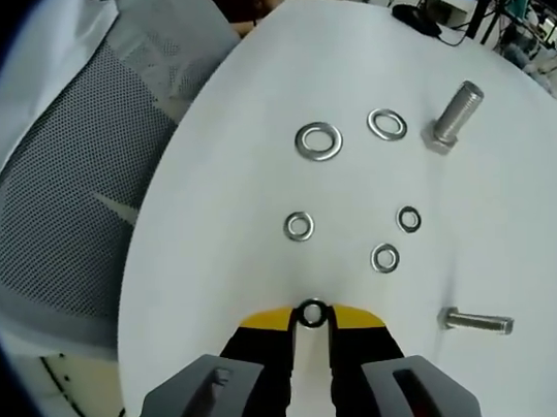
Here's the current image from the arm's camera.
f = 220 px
Is the surface at (181, 88) or the surface at (138, 334) the nearer one?
a) the surface at (181, 88)
b) the surface at (138, 334)
Answer: b
What's the distance from my viewpoint to the surface at (464, 258)?
a) 61 mm
b) 209 mm
c) 113 mm
d) 385 mm
Answer: c
Say which is more distant from the camera: the surface at (347, 292) or the surface at (138, 239).
a) the surface at (347, 292)
b) the surface at (138, 239)
Answer: b
Camera distance of the surface at (141, 245)?
a) 154 mm
b) 265 mm
Answer: a
What's the depth of the surface at (445, 237) in this frame?
a) 248 mm
b) 121 mm
Answer: b
The surface at (141, 245) and the surface at (347, 292): distance?
a) 160 mm
b) 112 mm
c) 55 mm
d) 79 mm
Answer: a
